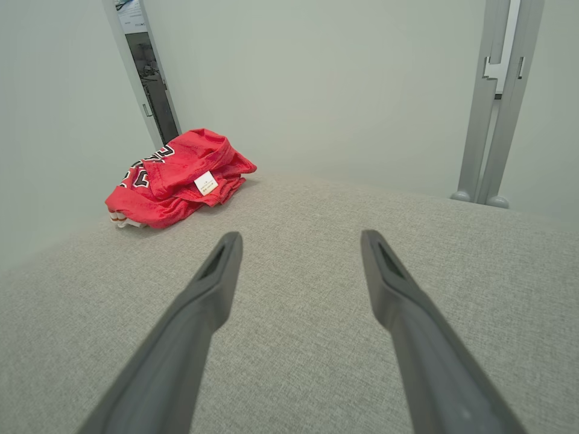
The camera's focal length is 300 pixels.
In the comparison between the spot at (415,310) and the garment near (176,178), the closer to the camera is the spot at (415,310).
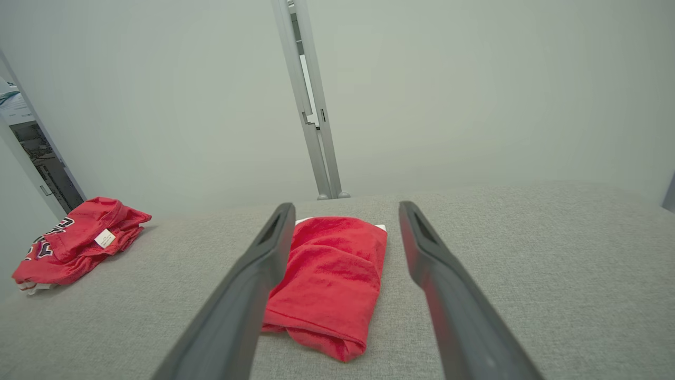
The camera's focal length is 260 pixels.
In the comparison between the shorts near (332,274) and the spot at (597,146), the closer to the camera is the shorts near (332,274).
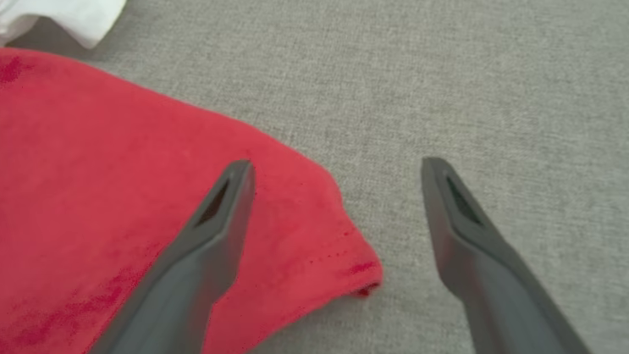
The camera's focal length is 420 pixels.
In the comparison between the spot at (104,170) and the spot at (135,342), the closer to the camera is the spot at (135,342).
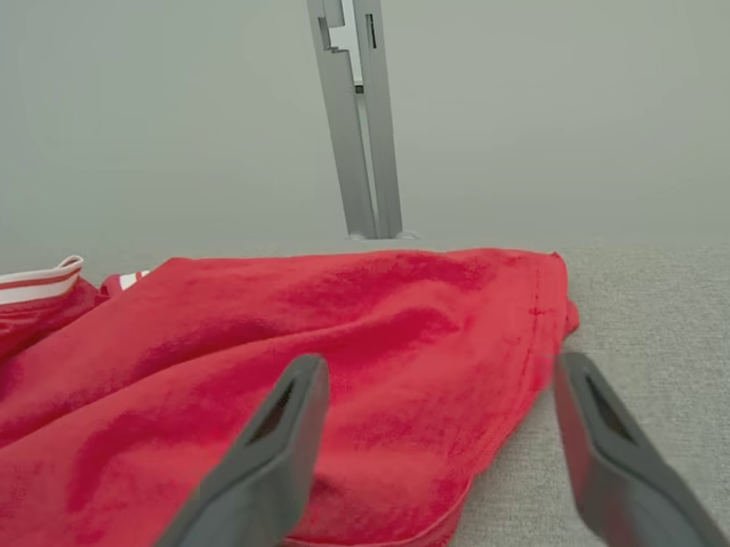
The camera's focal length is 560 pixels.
In the comparison between the garment near (168,395) and the spot at (683,192), the closer to the camera is the garment near (168,395).
